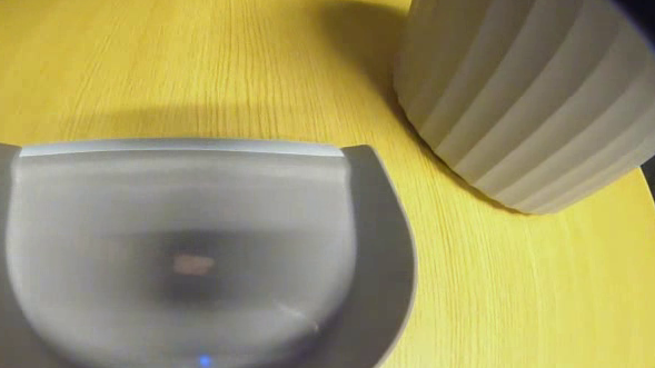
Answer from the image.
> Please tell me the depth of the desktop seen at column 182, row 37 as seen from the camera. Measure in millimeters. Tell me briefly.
Somewhere near 254 mm.
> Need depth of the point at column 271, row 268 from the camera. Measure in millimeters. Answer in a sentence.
It's 159 mm away.
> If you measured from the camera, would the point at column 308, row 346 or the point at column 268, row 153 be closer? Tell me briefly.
Should be the point at column 308, row 346.
